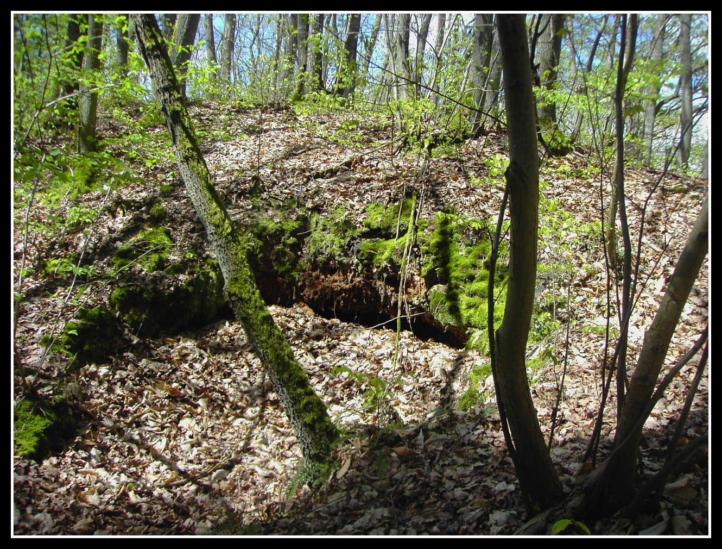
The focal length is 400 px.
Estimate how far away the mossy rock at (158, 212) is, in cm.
596.5
